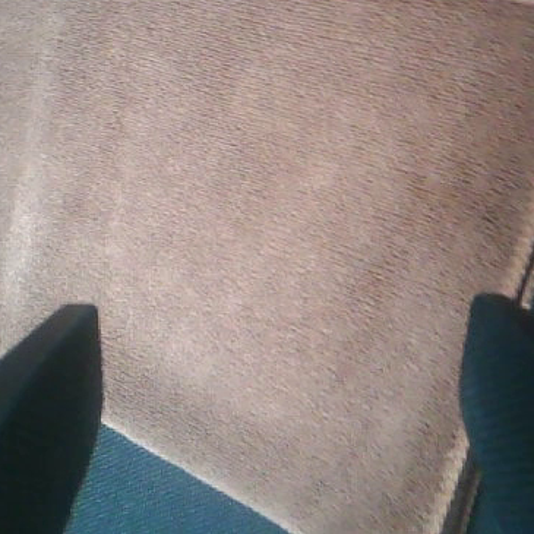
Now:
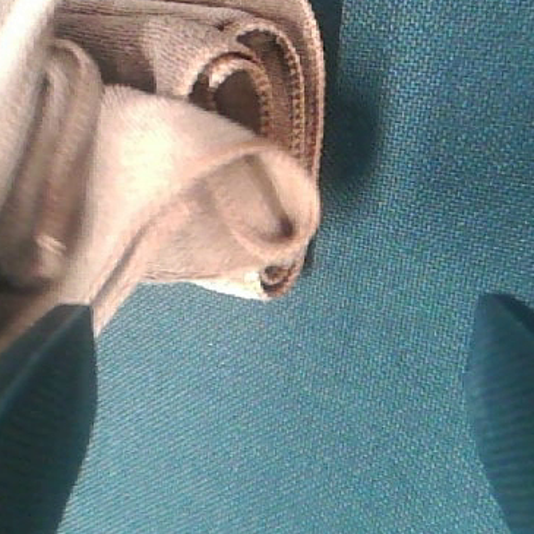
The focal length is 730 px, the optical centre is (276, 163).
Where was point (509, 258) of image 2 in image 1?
hidden
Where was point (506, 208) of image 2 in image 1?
hidden
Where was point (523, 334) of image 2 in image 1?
on the gripper
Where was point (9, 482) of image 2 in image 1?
on the gripper
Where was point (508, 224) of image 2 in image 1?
hidden
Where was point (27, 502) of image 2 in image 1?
on the gripper
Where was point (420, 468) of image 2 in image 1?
out of view
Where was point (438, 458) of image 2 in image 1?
out of view
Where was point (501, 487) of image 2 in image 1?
on the gripper
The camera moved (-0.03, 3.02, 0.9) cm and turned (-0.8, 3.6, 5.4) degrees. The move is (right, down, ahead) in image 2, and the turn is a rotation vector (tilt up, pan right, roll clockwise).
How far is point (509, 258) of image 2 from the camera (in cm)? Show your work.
In image 1: hidden, so can't triangulate
Depth by eye ≈ 20.5 cm
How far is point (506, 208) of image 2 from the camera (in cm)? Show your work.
In image 1: hidden, so can't triangulate
Depth by eye ≈ 20.4 cm
